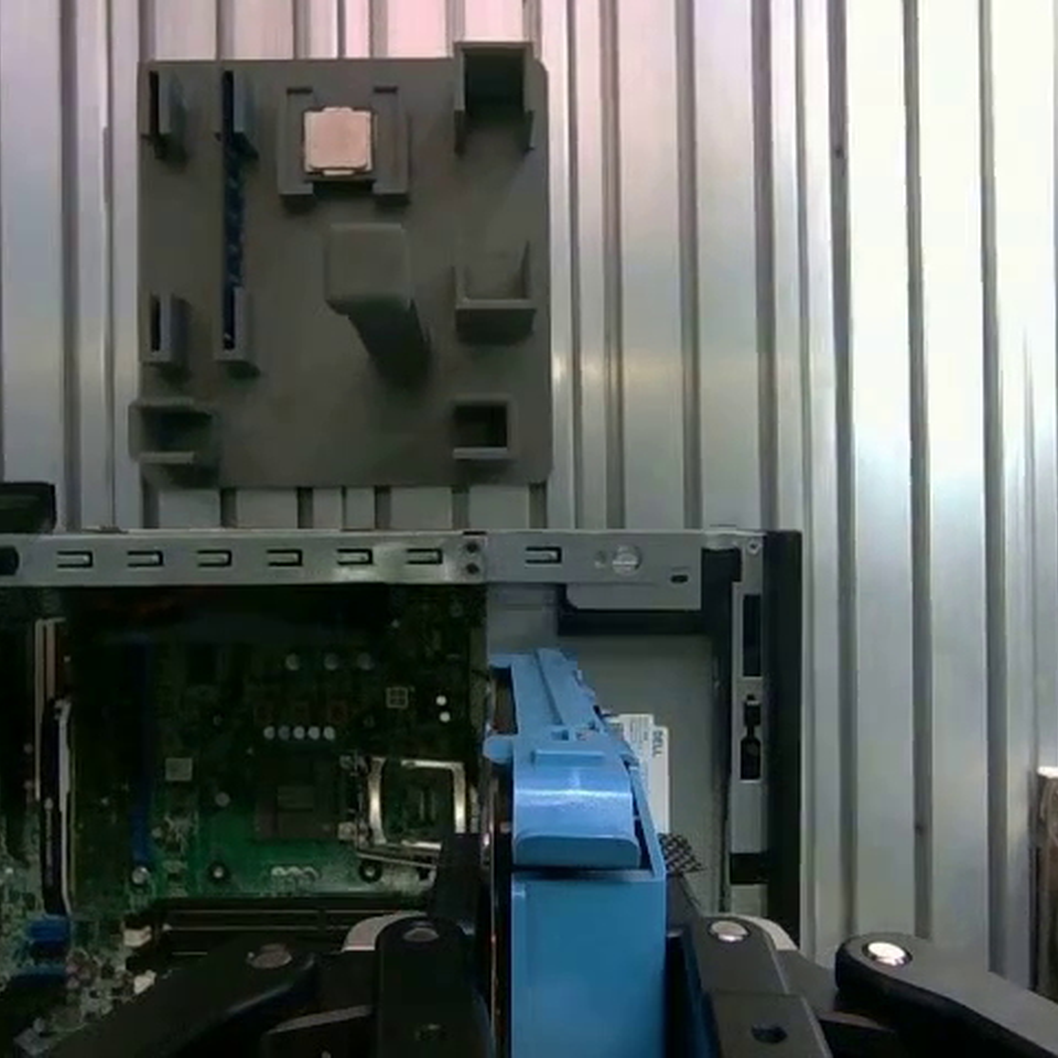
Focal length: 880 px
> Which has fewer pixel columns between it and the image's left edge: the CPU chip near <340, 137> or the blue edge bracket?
the CPU chip
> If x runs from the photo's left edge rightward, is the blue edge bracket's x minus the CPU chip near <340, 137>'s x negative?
no
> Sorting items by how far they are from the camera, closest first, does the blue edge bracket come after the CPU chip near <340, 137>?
no
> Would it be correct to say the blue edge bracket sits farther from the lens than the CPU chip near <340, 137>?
no
